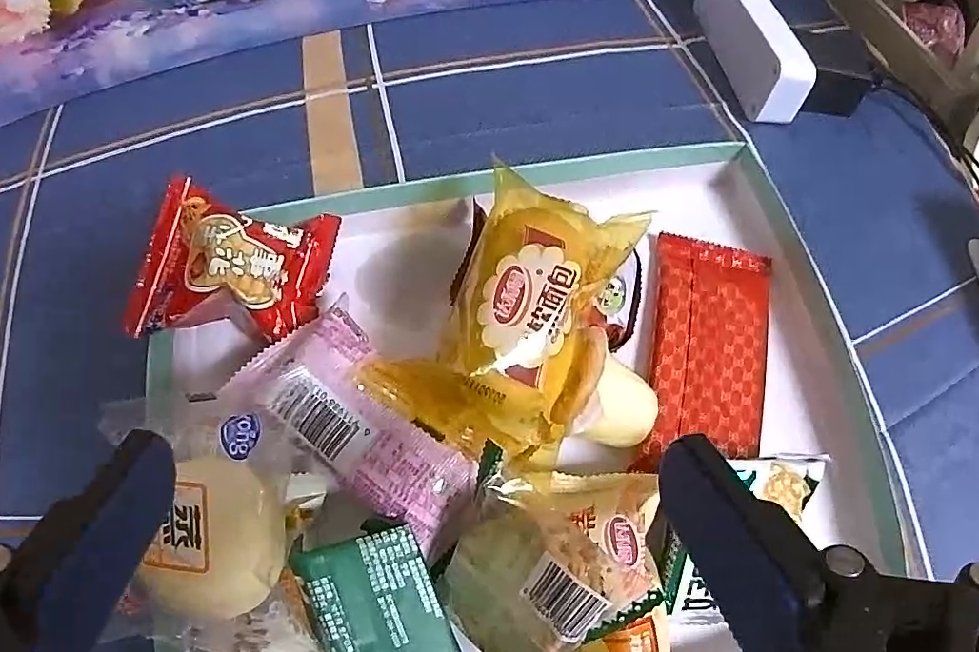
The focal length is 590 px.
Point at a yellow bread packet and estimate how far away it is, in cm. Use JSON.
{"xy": [515, 367], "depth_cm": 18.0}
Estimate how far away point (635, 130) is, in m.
0.307
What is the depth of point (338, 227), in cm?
26.4
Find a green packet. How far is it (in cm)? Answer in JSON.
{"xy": [372, 604], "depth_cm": 16.8}
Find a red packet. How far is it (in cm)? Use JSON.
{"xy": [213, 265], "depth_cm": 22.1}
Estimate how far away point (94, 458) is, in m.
0.237
